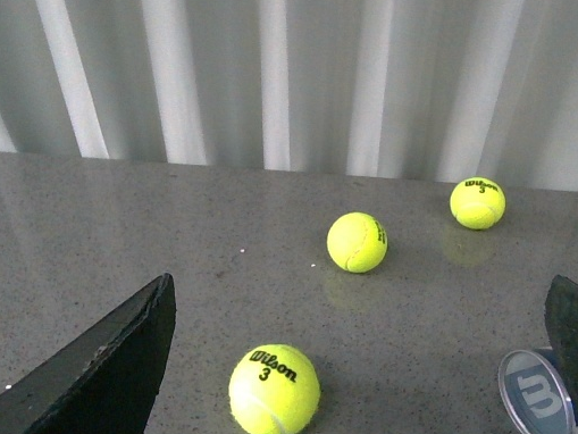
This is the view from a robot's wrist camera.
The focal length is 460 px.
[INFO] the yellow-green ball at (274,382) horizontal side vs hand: Left
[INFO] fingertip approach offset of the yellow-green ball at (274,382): 13.4 cm
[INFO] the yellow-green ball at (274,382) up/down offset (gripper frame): 20.2 cm down
